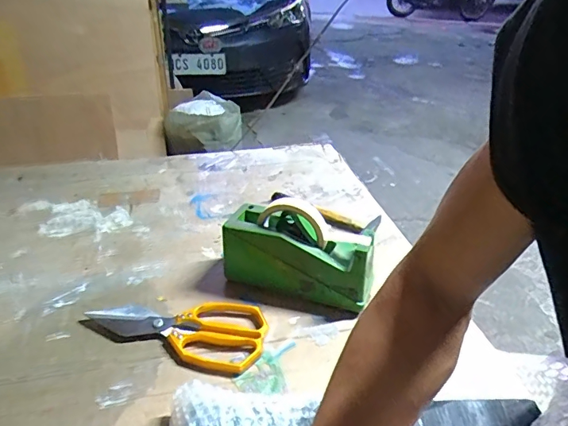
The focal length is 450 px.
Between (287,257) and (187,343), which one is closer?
(187,343)

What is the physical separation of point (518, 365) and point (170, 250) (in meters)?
0.50

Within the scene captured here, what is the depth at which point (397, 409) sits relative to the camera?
0.32 m

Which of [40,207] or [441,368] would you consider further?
[40,207]

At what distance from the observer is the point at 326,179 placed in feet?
3.07

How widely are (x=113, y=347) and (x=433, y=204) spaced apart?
210.9 centimetres

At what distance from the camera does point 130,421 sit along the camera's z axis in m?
0.46

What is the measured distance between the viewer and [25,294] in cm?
62.4

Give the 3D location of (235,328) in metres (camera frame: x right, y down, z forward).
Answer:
(-0.061, 0.145, 0.566)

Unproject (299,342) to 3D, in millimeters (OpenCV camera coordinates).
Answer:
(19, 159, 555)

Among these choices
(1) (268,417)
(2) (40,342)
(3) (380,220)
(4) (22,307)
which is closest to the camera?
(1) (268,417)

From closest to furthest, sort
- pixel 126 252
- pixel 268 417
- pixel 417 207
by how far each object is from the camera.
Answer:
pixel 268 417 < pixel 126 252 < pixel 417 207

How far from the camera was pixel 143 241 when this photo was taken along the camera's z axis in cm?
73.7

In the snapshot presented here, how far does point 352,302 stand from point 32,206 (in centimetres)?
62.7

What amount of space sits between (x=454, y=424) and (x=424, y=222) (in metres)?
1.94

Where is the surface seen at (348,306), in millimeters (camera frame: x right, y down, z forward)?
(85, 123, 596)

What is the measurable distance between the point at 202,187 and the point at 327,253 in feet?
1.27

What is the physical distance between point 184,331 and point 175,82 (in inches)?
65.82

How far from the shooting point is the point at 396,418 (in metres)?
0.32

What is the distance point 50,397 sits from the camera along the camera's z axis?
485 mm

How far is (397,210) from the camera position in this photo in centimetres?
240.4

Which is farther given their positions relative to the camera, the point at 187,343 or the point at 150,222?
the point at 150,222

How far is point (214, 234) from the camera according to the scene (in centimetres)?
75.7
